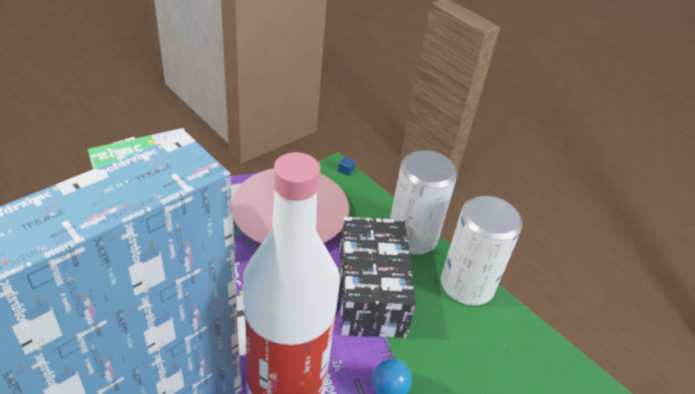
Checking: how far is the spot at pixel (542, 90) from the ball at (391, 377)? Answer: about 242.5 cm
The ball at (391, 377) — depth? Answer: about 58.4 cm
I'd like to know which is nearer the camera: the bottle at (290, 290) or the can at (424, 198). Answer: the bottle
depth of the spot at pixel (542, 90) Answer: about 275.4 cm
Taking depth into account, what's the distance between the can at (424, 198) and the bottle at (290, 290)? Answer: about 28.7 cm
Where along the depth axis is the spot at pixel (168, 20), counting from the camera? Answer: about 222.9 cm
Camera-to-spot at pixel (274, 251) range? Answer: about 43.4 cm
